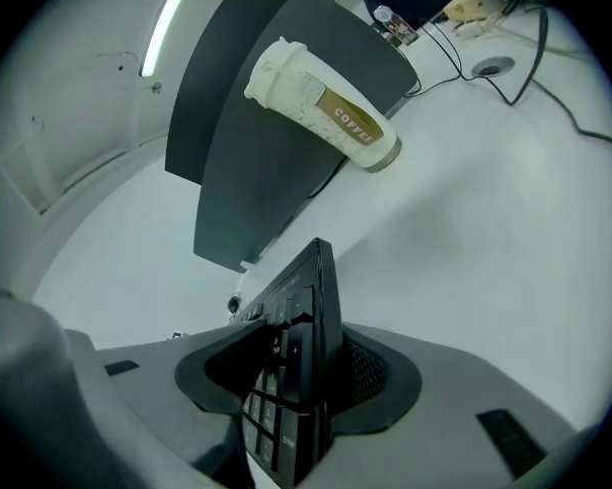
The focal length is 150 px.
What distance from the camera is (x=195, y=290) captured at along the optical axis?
42.17 inches

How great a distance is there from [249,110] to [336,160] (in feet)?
0.612

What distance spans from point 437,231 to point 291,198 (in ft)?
1.002

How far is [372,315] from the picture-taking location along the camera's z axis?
11.7cm

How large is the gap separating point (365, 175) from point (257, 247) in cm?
39.7

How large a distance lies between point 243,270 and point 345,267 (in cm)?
55.7

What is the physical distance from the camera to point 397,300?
0.105 m

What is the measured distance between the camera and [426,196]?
117mm

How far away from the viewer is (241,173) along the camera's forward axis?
30.0cm

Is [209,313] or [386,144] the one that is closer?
[386,144]

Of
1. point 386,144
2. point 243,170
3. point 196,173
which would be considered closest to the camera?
point 386,144

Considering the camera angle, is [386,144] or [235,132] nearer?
[386,144]

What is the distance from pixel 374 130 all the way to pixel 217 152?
0.294 metres

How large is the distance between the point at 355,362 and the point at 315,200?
0.312m

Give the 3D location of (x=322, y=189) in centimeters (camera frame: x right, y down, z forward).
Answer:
(3.8, -12.3, 33.4)

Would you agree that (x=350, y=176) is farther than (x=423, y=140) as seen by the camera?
Yes

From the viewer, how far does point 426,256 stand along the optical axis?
100mm

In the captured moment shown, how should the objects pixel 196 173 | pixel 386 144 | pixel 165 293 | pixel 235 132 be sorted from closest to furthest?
1. pixel 386 144
2. pixel 235 132
3. pixel 196 173
4. pixel 165 293

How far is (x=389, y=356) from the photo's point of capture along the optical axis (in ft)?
0.185

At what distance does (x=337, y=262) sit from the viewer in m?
0.186

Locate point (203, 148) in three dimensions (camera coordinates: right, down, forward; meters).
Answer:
(-0.306, -0.291, 0.361)

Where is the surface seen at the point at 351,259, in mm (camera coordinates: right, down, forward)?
(51, 17, 170)

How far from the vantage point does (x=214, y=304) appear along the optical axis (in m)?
1.132
